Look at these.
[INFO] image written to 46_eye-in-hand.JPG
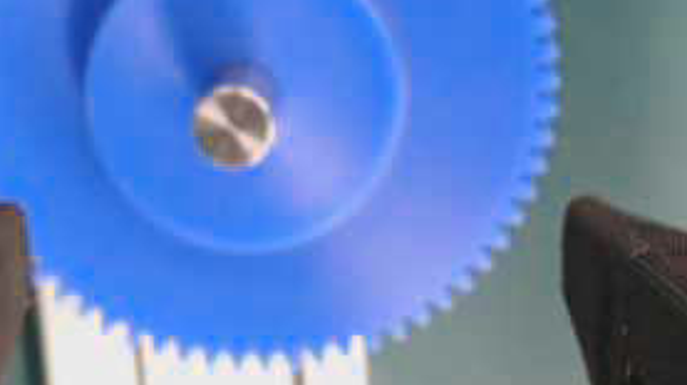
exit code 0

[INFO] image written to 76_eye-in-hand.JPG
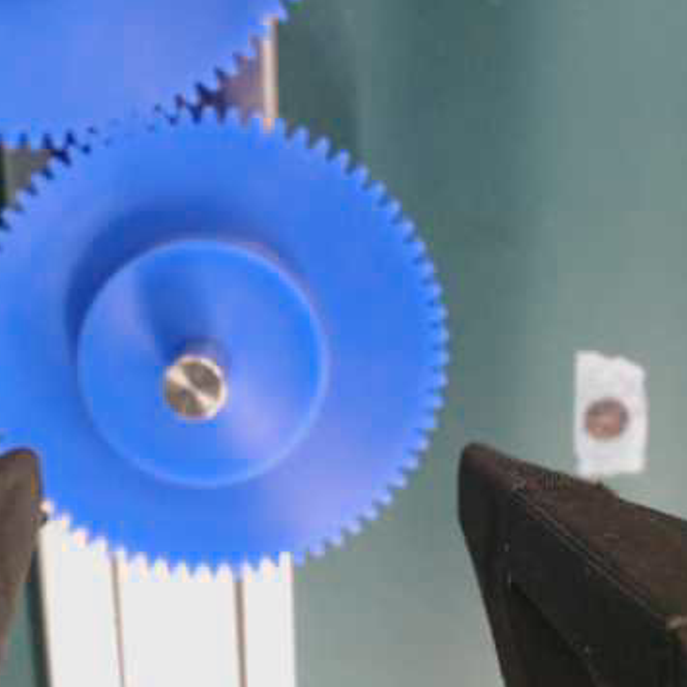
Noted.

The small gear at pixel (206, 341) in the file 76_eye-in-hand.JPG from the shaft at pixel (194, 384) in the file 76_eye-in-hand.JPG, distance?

17 mm.

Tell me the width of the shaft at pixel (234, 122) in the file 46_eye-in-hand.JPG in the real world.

13 mm.

